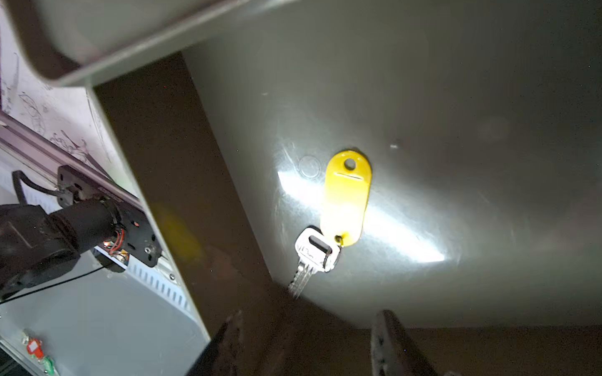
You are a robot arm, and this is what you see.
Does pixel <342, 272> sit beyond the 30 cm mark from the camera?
No.
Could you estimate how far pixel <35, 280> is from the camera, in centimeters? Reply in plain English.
Pixel <35, 280> lies at roughly 33.3 cm from the camera.
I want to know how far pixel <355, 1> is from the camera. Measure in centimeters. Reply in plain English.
Measured from the camera, pixel <355, 1> is 10.9 cm away.
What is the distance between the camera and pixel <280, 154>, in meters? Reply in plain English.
Pixel <280, 154> lies at roughly 0.146 m from the camera.
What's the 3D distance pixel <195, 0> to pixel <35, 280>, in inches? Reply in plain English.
The vector from pixel <195, 0> to pixel <35, 280> has a length of 15.7 in.
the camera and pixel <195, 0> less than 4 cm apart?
No.
